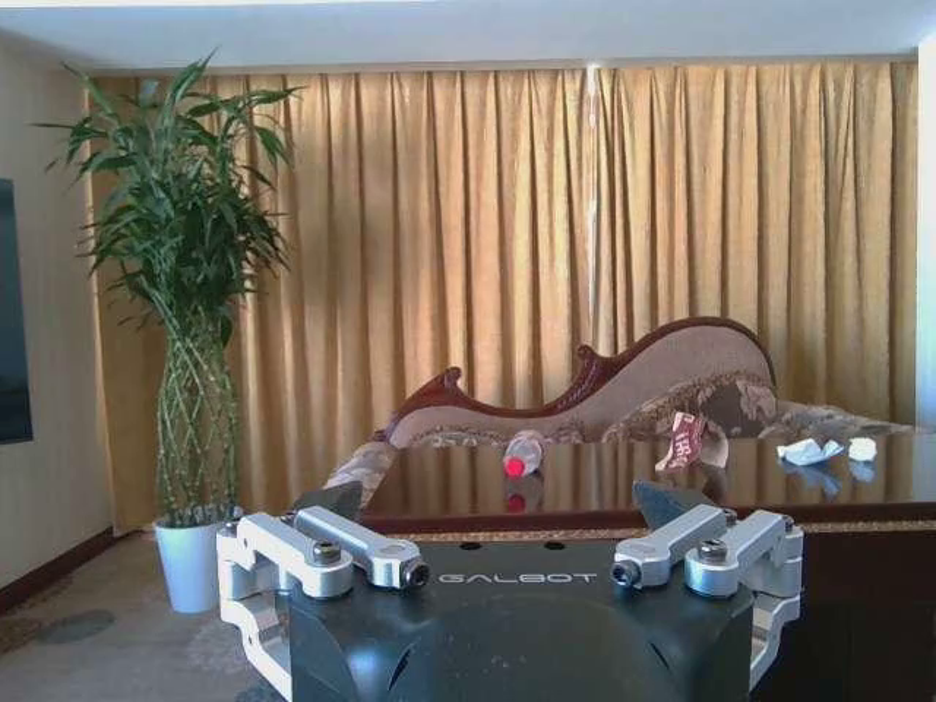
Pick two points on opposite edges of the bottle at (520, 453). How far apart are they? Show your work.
Actual size ≈ 7.1 cm
Endpoints: (504, 451), (542, 456)
Apparent size = sqrt((542 - 504)^2 + (456 - 451)^2) = 38 px
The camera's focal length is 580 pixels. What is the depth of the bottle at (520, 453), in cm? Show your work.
Distance = focal length * actual size / apparent size = 580 * 7.1 / 38 = 108.4 cm
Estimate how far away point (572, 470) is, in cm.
102.9
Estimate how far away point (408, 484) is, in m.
0.98
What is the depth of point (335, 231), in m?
2.91
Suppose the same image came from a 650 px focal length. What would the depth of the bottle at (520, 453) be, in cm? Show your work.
Distance = focal length * actual size / apparent size = 650 * 7.1 / 38 = 121.4 cm
